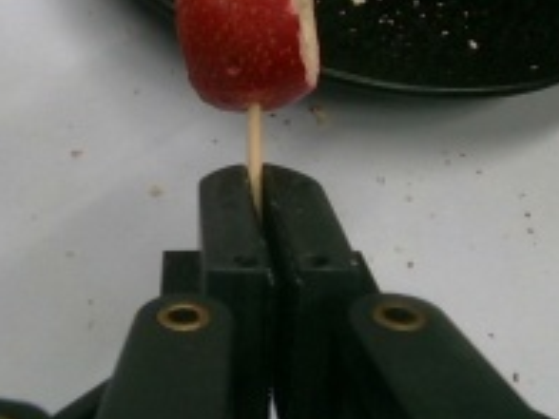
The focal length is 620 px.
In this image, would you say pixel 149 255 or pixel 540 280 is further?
pixel 540 280

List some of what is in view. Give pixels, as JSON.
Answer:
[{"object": "thin wooden skewer", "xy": [252, 141]}]

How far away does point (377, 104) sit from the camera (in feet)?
0.641

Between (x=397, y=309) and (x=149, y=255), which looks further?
(x=149, y=255)

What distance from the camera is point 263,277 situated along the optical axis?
0.079 meters

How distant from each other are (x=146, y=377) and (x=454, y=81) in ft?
0.458

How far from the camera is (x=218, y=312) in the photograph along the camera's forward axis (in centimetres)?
7.3

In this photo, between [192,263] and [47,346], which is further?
[47,346]

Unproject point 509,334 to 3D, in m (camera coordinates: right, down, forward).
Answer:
(0.055, 0.030, 0.161)

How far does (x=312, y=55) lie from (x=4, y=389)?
91 millimetres

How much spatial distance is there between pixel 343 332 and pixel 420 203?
0.356 ft

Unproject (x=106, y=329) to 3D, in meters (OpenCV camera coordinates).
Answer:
(-0.039, 0.027, 0.136)

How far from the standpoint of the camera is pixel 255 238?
85 millimetres

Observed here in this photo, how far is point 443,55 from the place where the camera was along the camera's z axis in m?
0.190

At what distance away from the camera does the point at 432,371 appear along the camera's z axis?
0.213 ft

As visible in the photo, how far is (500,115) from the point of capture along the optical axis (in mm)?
205

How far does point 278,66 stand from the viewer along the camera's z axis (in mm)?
93
